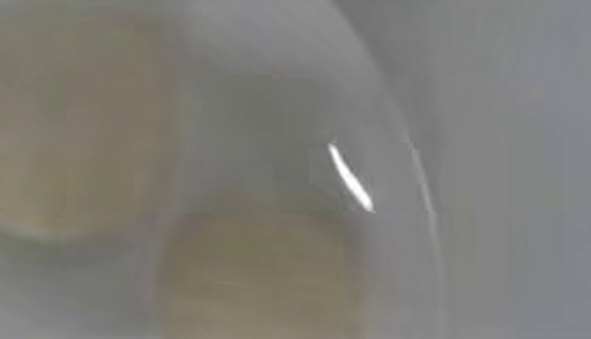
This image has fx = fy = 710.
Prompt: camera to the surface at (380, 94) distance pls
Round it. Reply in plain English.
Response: I'd estimate 28 cm.

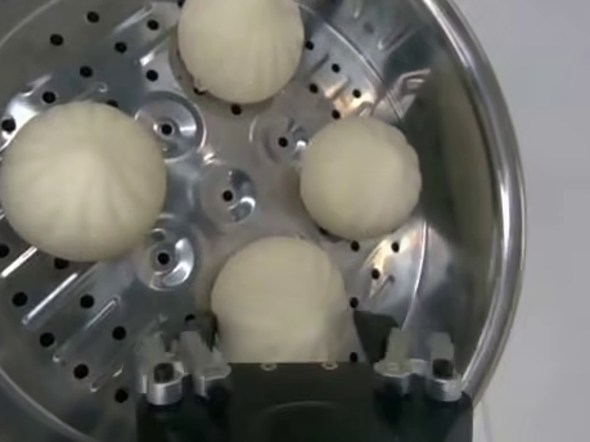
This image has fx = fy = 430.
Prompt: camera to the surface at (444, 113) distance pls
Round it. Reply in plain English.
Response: I'd estimate 26 cm.

